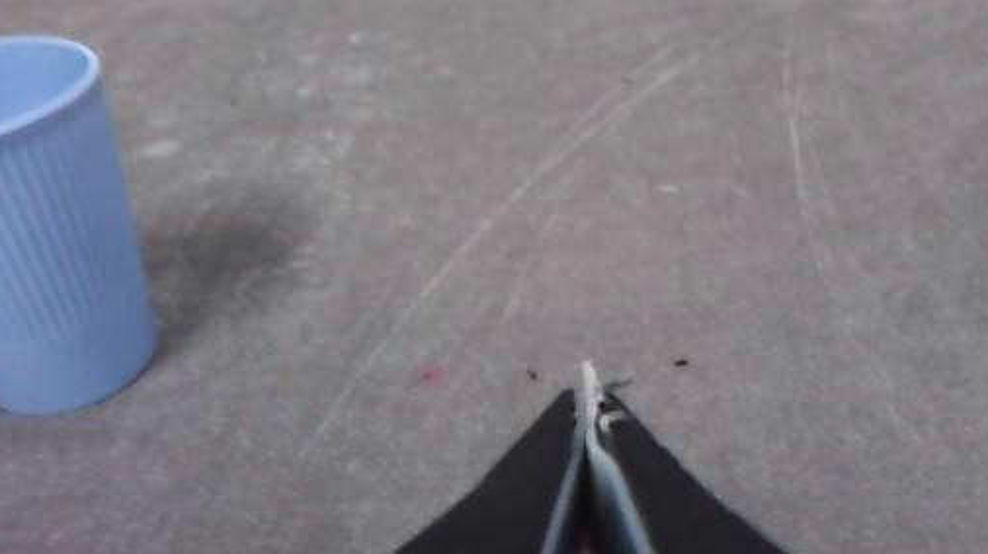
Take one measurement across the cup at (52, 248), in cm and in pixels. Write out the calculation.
True size ≈ 12.2 cm
Endpoints: (52, 38), (52, 412)
Size in the image = 412 - 38 = 374 px
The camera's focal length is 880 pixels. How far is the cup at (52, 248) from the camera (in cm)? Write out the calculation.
Depth = focal length · true size / size in the image = 880 · 12.2 / 374 = 28.7 cm
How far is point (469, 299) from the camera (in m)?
0.341
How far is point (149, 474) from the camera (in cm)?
27.3
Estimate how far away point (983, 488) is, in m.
0.260
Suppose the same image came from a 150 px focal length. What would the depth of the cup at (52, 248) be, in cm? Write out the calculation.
Depth = focal length · true size / size in the image = 150 · 12.2 / 374 = 4.9 cm
